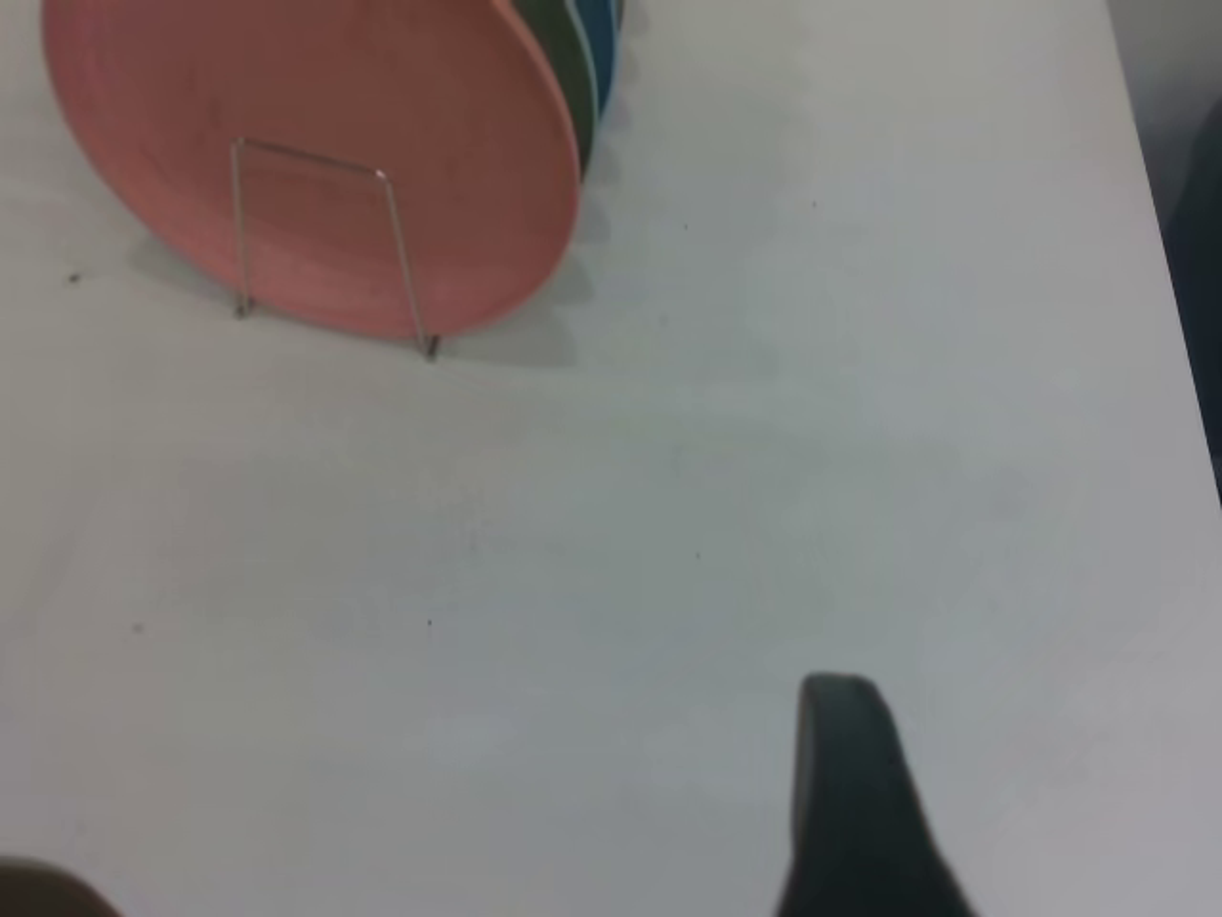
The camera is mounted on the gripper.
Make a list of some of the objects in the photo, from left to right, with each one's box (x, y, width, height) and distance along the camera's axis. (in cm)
pink plate: [44, 0, 536, 338], 44.2 cm
green plate: [514, 0, 84, 172], 42.8 cm

